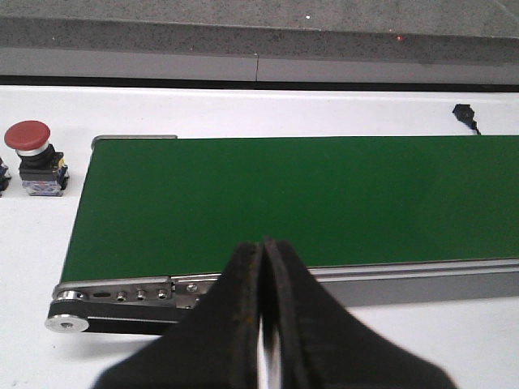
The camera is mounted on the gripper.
Is the red button right of the gripper or left of it?

left

Looking down the gripper's axis, how far ahead of the tips is the red button (mm)? Leave out the unit.

268

